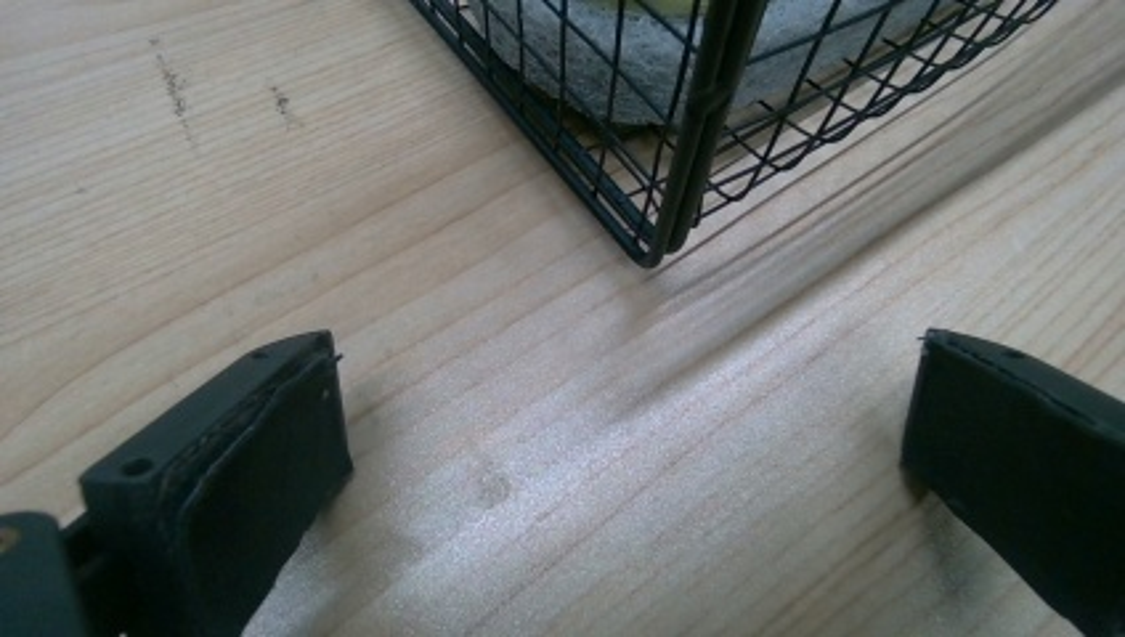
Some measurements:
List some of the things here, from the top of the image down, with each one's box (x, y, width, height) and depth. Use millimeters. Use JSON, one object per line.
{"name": "black wire basket", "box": [411, 0, 642, 268], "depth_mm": 123}
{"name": "gray felt cloth", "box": [472, 0, 462, 125], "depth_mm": 103}

